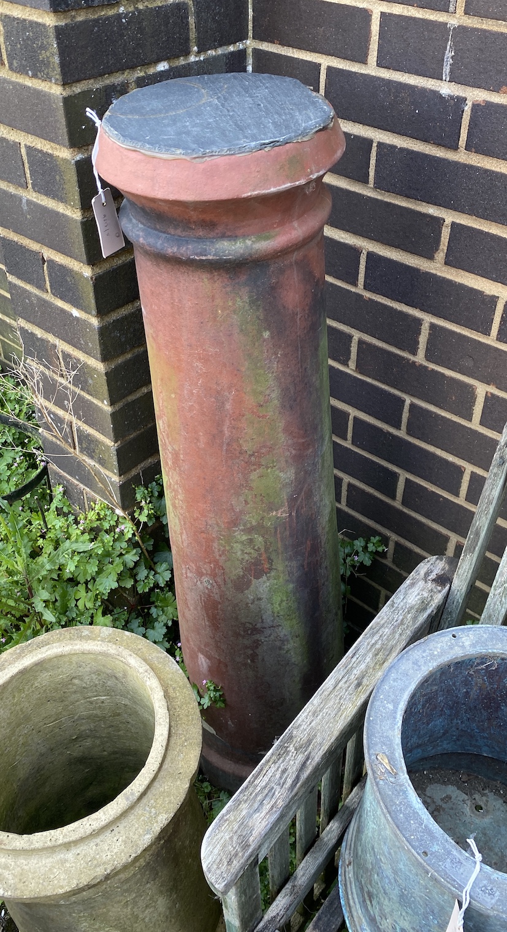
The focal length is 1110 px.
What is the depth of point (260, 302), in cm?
123.3
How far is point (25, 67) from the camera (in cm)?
141.6
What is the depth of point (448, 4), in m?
1.340
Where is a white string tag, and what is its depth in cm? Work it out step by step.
Location: (105, 204)
Endpoints: (87, 107), (112, 254)
Span in the image = sqrt((112 - 87)^2 + (254 - 107)^2) = 149 px
Physical span: about 19.9 cm
Depth = focal length * physical span / span in the image = 1110 * 19.9 / 149 = 148.2 cm
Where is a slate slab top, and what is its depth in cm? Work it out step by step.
Location: (216, 116)
Endpoints: (102, 123), (331, 108)
Span in the image = sqrt((331 - 102)^2 + (123 - 108)^2) = 229 px
Physical span: about 25.3 cm
Depth = focal length * physical span / span in the image = 1110 * 25.3 / 229 = 122.6 cm
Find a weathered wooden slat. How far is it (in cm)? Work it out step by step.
Location: (319, 729)
Endpoints: (209, 883), (447, 559)
Span in the image = sqrt((447 - 209)^2 + (883 - 559)^2) = 402 px
Physical span: about 47.0 cm
Depth = focal length * physical span / span in the image = 1110 * 47.0 / 402 = 129.8 cm
